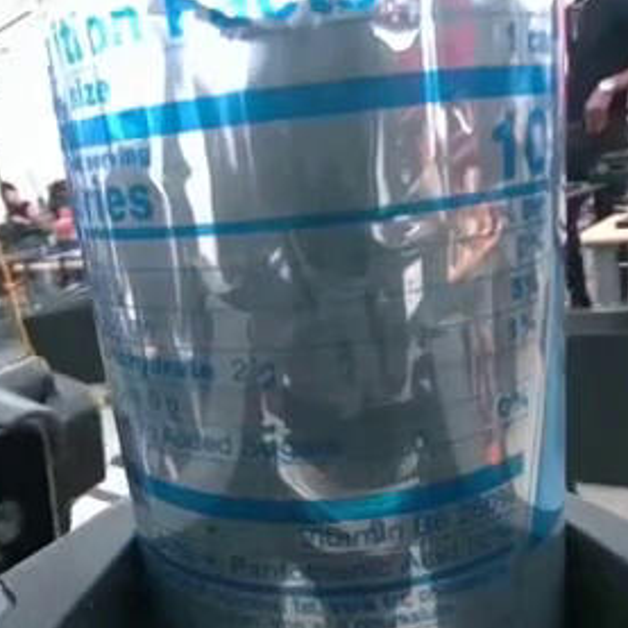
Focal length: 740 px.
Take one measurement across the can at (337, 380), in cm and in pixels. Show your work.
Real size ~ 4.8 cm
Opposite edges: (109, 382), (558, 380)
Size in pixels = sqrt((558 - 109)**2 + (382 - 380)**2) = 449 px
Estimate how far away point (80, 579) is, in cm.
7.5
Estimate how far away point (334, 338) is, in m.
0.07
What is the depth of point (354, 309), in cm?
6.6
